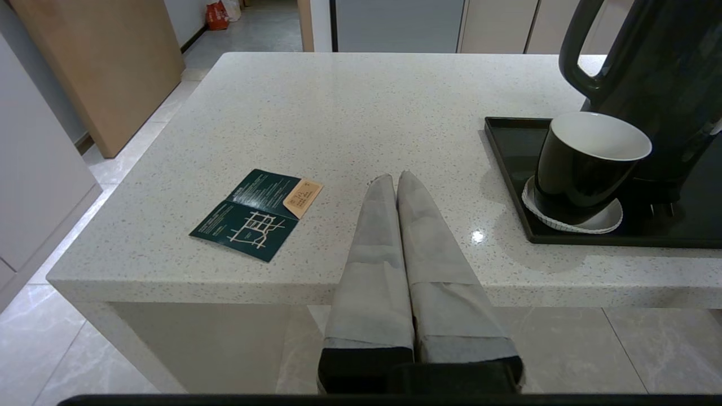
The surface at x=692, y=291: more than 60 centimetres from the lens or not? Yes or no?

No.

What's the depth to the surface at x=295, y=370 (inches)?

Roughly 43.2 inches.

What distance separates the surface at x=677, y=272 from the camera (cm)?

Roughly 35.8 centimetres.

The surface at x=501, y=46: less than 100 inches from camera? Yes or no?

Yes.

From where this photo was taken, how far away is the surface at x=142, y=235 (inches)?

Roughly 15.4 inches.

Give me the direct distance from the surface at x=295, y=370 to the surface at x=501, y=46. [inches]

Roughly 69.7 inches.

